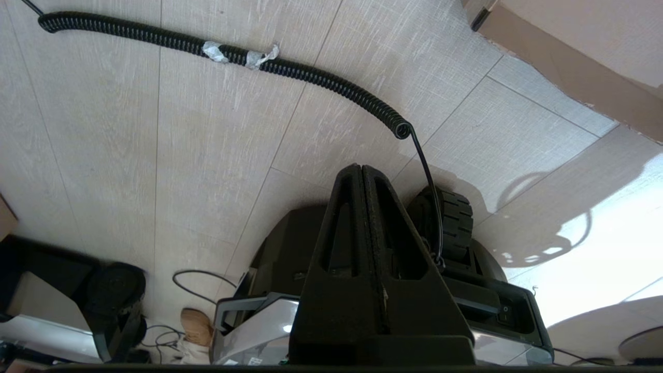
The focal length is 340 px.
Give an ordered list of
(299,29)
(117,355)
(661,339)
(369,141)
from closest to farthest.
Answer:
(299,29) < (369,141) < (661,339) < (117,355)

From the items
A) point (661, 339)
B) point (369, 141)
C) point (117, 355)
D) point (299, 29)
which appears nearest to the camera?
point (299, 29)

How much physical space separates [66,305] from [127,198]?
1.381 ft

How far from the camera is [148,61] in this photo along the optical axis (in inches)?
18.97

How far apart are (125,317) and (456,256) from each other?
993 millimetres

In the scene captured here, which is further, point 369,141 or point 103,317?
point 103,317

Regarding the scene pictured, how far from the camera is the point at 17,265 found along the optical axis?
928mm

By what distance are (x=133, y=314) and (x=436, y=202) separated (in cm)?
106.2

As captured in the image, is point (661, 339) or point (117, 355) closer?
point (661, 339)

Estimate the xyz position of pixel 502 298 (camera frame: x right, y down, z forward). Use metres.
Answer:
(0.238, 0.150, 0.463)

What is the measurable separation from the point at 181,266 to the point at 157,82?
60.8 cm

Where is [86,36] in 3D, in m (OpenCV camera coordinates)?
(-0.340, -0.215, 0.465)

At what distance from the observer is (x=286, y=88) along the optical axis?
0.484 meters

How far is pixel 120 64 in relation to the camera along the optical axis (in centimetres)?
49.0

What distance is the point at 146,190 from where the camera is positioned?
0.714m

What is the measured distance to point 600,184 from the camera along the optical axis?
1.678 ft

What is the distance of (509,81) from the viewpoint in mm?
430

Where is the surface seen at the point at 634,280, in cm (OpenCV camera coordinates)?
(59.2, 17.5, 64.7)

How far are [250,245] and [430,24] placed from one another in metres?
0.607

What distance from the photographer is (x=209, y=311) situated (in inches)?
46.14

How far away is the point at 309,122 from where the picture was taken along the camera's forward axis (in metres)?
0.518

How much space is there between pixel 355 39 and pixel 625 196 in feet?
1.580

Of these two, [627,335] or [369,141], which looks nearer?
[369,141]
